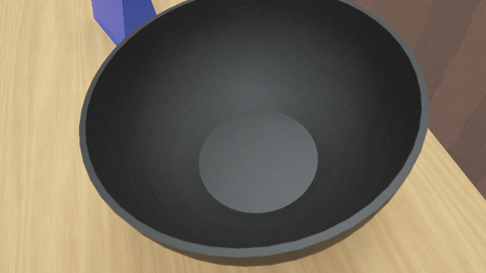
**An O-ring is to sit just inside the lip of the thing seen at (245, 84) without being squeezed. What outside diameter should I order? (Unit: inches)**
9.4

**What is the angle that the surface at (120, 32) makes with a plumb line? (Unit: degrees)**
20

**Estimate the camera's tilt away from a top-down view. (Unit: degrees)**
35

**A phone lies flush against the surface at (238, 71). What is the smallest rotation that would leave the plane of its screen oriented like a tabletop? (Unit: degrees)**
45

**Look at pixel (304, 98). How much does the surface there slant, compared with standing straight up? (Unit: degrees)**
52

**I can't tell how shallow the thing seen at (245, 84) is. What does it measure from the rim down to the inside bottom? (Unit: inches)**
4.1

